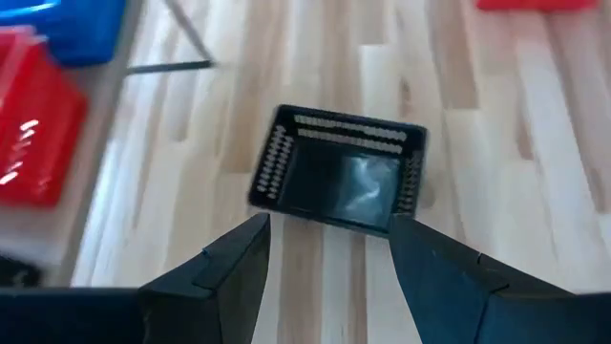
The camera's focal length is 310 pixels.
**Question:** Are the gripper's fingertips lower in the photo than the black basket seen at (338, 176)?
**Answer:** Yes.

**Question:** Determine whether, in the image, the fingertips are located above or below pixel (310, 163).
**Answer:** Below.

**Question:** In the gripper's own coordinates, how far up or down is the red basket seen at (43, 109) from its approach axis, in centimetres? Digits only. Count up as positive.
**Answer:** 2.5

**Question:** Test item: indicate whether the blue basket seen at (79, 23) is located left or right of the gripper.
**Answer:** left

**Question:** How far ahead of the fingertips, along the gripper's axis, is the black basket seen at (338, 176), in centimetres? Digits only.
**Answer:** 23.3

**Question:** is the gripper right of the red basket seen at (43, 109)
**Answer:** Yes.

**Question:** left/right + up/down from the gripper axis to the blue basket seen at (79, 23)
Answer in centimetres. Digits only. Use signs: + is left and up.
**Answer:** [19.0, 8.5]

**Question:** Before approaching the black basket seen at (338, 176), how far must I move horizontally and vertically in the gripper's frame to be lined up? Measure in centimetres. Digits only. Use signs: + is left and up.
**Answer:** [-2.4, -6.6]

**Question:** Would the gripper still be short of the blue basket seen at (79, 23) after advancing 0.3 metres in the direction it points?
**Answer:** No.

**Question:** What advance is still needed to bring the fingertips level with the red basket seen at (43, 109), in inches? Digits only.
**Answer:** 4.7

